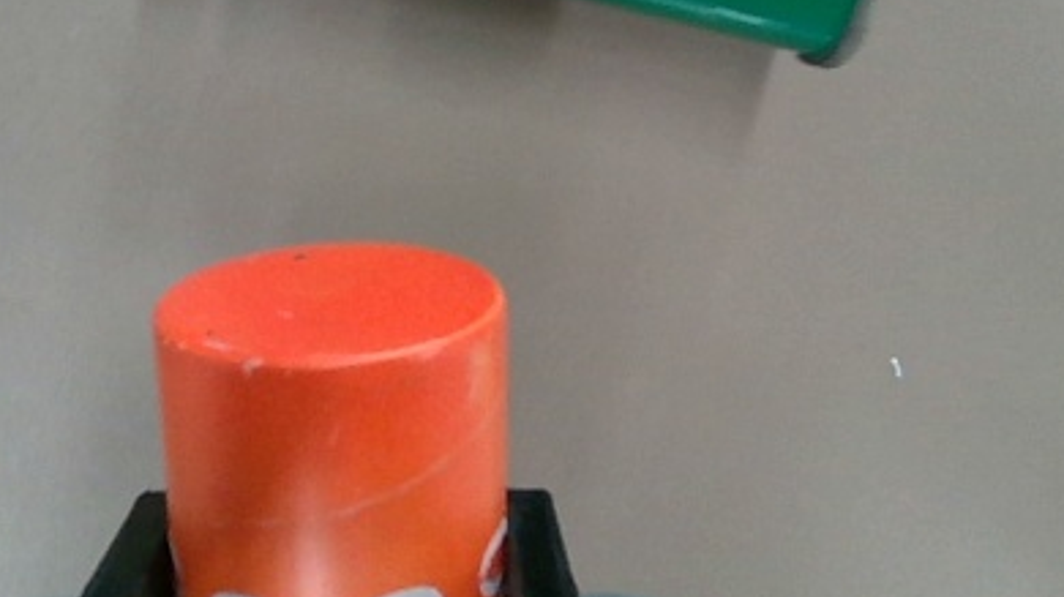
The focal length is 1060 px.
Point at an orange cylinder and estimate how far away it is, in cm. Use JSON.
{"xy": [334, 374], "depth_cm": 11.5}
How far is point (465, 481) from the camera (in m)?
0.125
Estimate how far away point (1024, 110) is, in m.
0.350
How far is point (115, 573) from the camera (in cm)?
13.3
